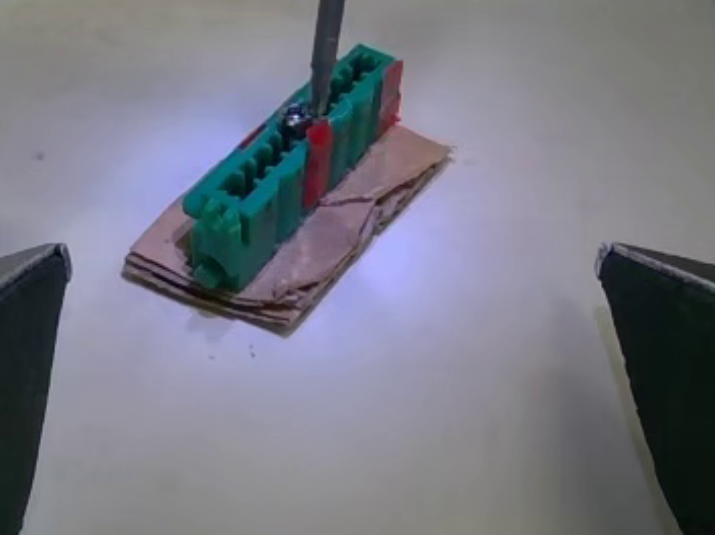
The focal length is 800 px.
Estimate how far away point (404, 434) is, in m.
0.098
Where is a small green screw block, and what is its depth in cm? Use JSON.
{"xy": [248, 203], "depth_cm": 10.8}
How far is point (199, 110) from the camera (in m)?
0.142
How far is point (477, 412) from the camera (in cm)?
10.1
